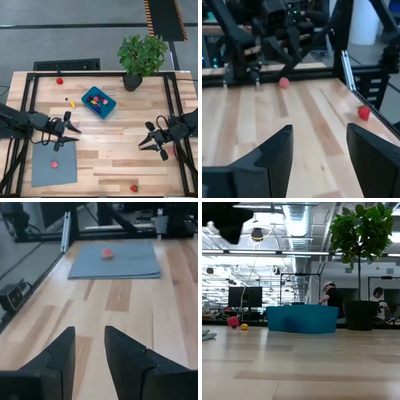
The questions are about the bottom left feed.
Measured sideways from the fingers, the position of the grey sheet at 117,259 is 117 millimetres to the right.
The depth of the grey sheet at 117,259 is 516 millimetres.
